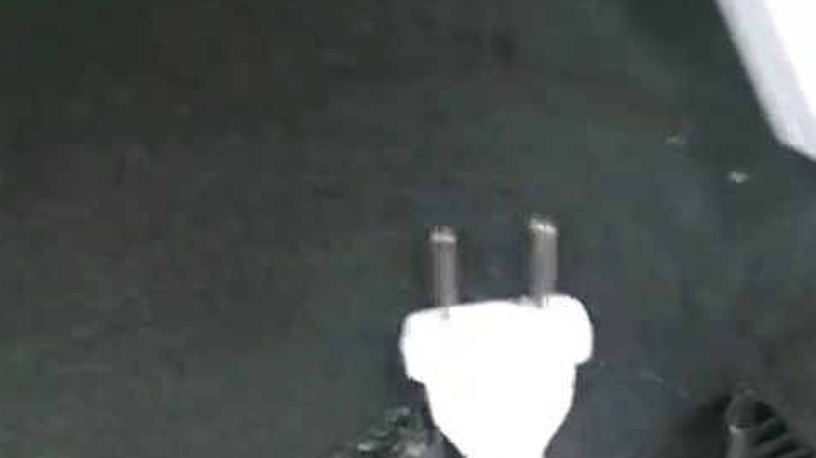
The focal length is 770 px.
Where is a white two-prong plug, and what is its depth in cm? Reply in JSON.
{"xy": [494, 363], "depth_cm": 10.9}
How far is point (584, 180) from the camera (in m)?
0.11
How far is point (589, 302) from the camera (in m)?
0.11
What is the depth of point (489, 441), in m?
0.11
